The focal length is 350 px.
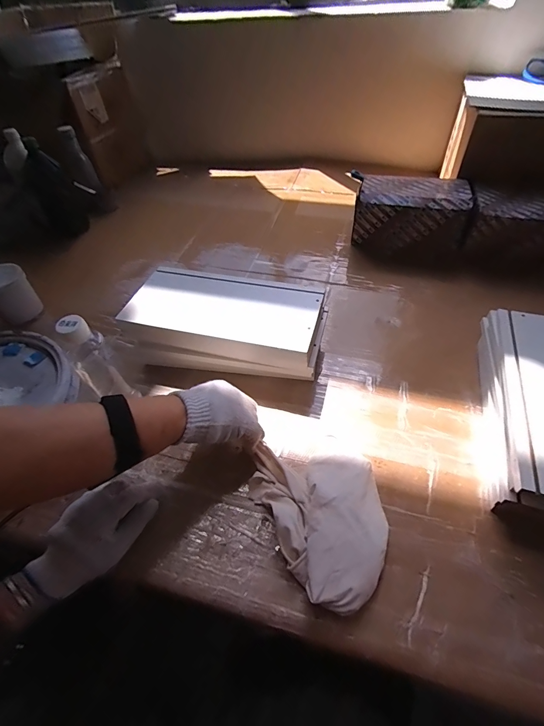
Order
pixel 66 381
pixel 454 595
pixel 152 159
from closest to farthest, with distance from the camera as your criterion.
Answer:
pixel 454 595 < pixel 66 381 < pixel 152 159

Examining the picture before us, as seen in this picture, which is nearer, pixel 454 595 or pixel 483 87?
pixel 454 595

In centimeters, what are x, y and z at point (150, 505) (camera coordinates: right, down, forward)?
(-14.9, 17.4, 42.5)

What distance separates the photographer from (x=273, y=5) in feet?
3.260

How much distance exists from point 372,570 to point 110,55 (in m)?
1.438

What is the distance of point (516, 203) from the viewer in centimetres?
71.9

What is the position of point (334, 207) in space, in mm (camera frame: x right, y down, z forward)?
(178, -442, 986)

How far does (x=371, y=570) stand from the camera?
0.367 metres

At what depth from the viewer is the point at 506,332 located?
51.5 centimetres

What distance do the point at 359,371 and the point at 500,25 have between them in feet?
3.378

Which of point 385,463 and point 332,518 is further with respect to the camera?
point 385,463

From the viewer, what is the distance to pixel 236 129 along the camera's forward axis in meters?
1.338

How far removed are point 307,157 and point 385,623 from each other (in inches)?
63.43

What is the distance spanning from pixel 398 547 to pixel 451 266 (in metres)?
0.676

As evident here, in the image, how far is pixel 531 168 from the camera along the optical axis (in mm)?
778

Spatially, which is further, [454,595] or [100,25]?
[100,25]

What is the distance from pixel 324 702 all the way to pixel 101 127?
139.3cm

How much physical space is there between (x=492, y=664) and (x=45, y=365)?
718 mm

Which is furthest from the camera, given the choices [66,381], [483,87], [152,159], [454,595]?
[152,159]

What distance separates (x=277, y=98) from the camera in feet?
4.309

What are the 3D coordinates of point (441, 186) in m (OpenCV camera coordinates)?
(0.385, -0.401, 0.786)

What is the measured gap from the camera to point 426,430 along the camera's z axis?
19.85 inches

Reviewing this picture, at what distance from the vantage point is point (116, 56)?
3.383 ft
